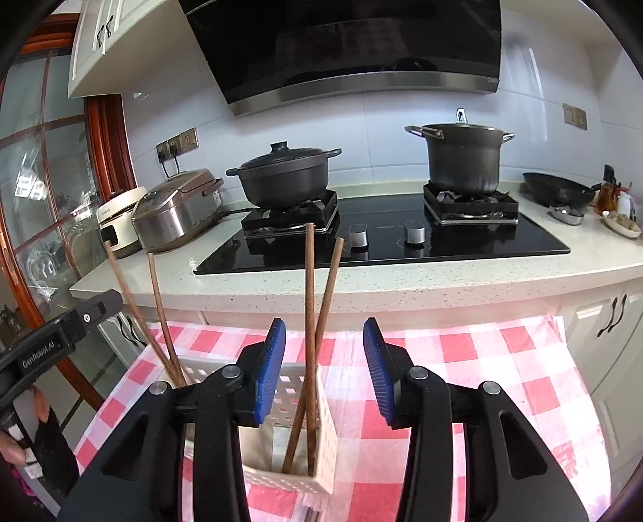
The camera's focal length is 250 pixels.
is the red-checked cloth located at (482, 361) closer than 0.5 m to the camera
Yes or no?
yes

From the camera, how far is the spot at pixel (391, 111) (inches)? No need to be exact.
The spot at pixel (391, 111) sits about 28 in away.

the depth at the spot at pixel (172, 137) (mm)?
The camera is 856 mm from the spot at pixel (172, 137).

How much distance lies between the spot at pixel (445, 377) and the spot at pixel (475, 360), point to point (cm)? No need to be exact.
About 6 cm, straight-line.

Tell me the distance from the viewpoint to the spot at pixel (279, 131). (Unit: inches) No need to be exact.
Estimated at 32 in.

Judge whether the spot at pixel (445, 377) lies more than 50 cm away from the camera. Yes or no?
no

